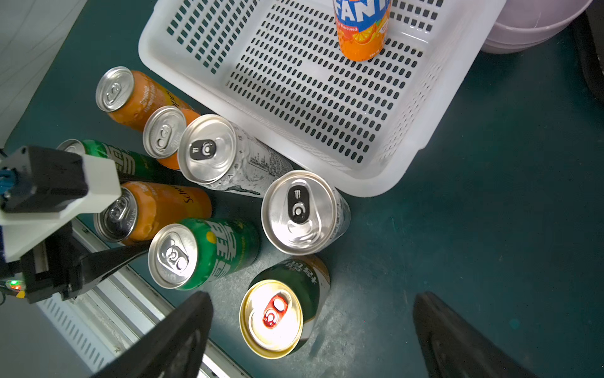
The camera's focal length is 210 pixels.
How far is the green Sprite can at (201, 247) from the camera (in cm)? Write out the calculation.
True size ≈ 6.1 cm
Opposite edges: (191, 218), (213, 279)
Size in pixels = √((213 - 191)² + (279 - 218)²) = 65 px
Depth = focal length · true size / size in pixels = 210 · 6.1 / 65 = 19.7 cm
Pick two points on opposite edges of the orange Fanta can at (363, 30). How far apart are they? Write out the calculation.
True size ≈ 6.0 cm
Opposite edges: (337, 30), (386, 30)
Size in pixels = 386 - 337 = 49 px
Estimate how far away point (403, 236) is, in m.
0.264
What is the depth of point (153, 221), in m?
0.232
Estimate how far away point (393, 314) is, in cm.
25.2
